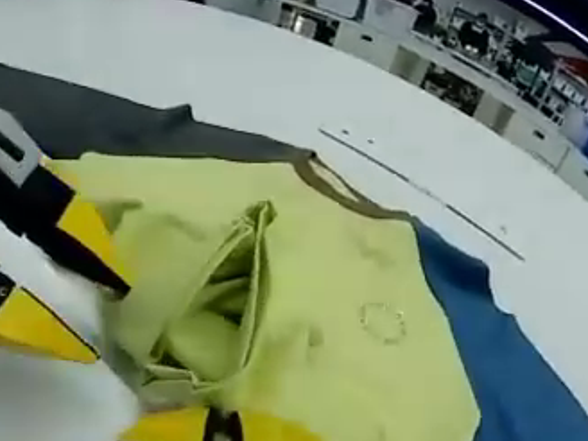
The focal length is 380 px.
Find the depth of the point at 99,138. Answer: 29.7cm
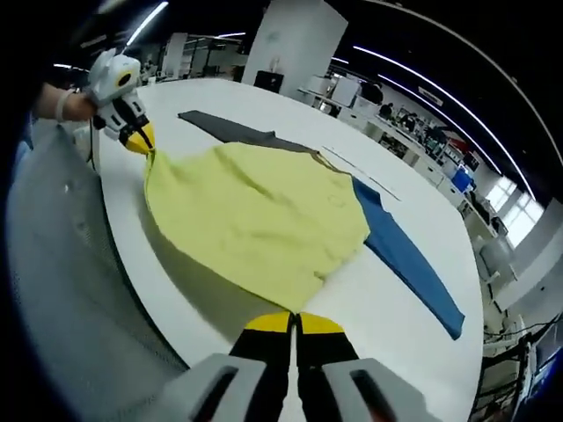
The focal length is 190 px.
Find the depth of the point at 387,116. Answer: 431.0cm
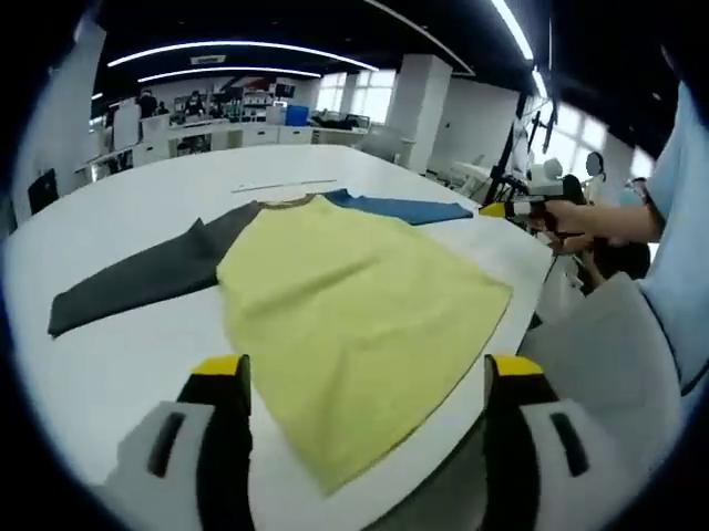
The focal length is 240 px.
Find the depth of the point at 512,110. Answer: 317.8cm
